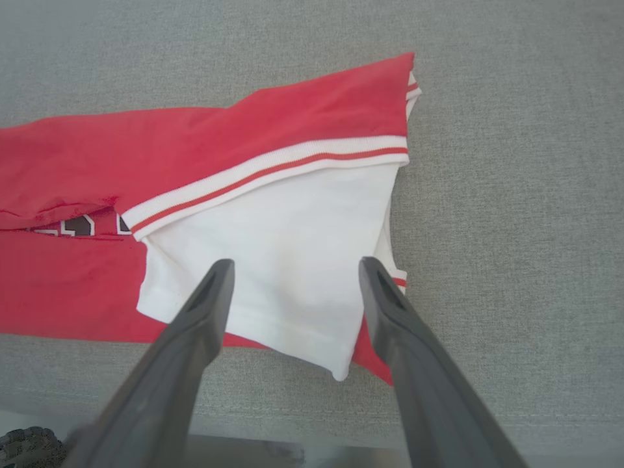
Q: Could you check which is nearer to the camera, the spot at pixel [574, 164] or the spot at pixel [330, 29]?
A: the spot at pixel [574, 164]
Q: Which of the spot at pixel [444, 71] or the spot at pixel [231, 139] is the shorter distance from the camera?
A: the spot at pixel [231, 139]
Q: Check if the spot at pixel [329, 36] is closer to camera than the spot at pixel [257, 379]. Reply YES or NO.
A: NO
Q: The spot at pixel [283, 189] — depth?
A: 17.1 cm
